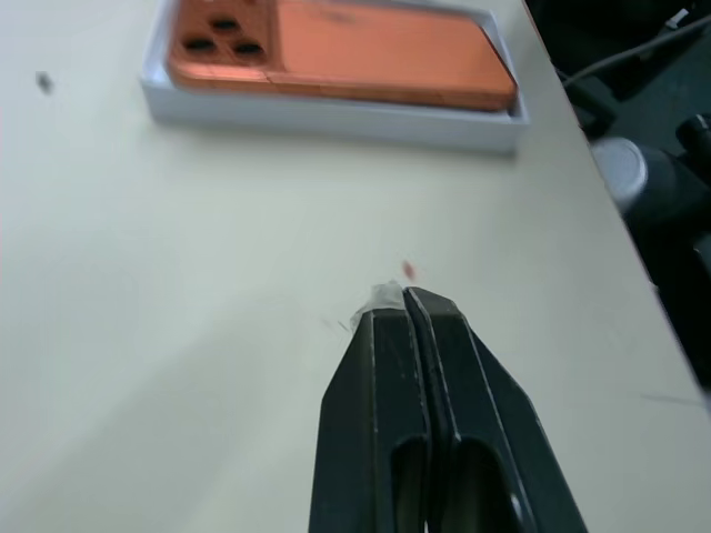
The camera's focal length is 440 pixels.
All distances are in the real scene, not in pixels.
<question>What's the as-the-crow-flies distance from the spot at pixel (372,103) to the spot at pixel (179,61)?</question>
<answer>Approximately 8.9 cm.</answer>
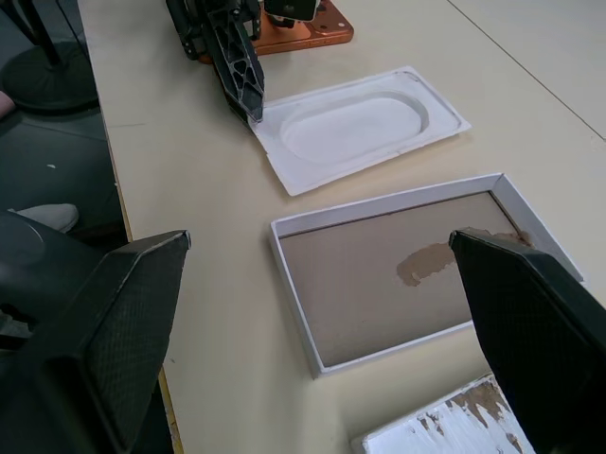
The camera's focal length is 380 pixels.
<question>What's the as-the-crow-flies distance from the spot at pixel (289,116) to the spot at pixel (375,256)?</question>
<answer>Approximately 15.5 cm.</answer>
